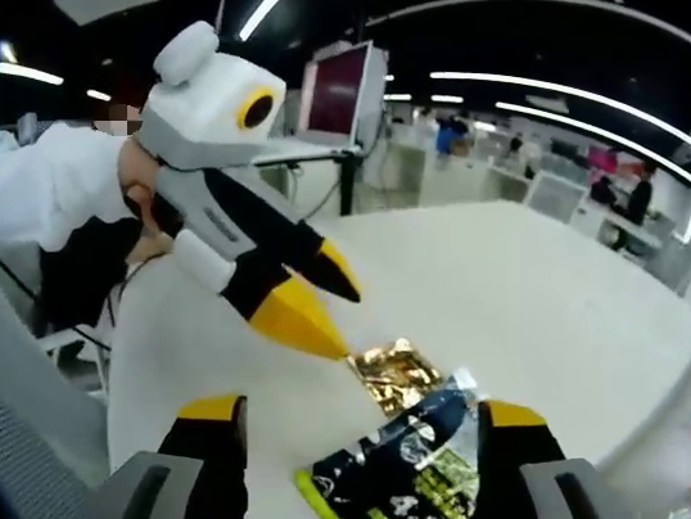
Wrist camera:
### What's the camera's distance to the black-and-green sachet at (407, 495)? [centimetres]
Roughly 11.4 centimetres.

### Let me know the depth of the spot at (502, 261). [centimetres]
Roughly 41.4 centimetres.

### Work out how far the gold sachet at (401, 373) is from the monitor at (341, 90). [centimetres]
Roughly 57.6 centimetres.

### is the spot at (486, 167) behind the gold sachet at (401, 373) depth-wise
Yep.

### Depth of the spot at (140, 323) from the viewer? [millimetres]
Roughly 236 millimetres.

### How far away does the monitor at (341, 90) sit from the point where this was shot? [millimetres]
Roughly 528 millimetres.

